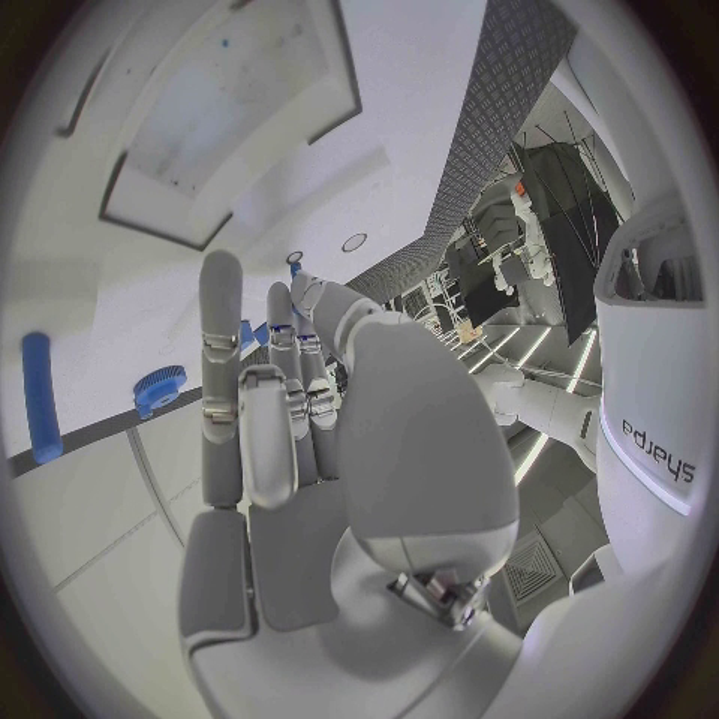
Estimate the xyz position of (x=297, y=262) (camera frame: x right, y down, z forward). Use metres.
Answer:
(-0.038, -0.053, 0.132)

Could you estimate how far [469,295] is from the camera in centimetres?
213.8

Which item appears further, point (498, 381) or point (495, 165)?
point (498, 381)

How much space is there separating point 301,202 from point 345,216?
0.037 metres

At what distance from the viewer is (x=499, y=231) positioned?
109.8 cm

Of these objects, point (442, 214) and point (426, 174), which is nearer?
point (426, 174)

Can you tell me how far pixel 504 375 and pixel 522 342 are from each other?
341.5 centimetres

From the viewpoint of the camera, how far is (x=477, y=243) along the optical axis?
5.548 ft

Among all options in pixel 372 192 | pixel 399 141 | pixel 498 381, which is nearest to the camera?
pixel 399 141

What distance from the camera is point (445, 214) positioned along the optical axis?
196 mm

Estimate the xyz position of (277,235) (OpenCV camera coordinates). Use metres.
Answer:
(-0.039, -0.052, 0.094)

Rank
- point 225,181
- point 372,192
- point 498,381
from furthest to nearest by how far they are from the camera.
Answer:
point 498,381, point 372,192, point 225,181

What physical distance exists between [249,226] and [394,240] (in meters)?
0.153

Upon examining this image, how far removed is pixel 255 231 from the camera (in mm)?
81

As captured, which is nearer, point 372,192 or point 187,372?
point 372,192

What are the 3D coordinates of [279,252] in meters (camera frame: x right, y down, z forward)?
(-0.044, -0.051, 0.109)

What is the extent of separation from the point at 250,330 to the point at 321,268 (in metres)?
0.077

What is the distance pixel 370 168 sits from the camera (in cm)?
8.4

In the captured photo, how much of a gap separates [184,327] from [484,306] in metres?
2.742

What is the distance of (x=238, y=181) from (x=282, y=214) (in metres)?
0.031

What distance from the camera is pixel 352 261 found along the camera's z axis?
18.4 cm

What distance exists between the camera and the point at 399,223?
0.161 metres

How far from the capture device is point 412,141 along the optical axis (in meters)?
0.078
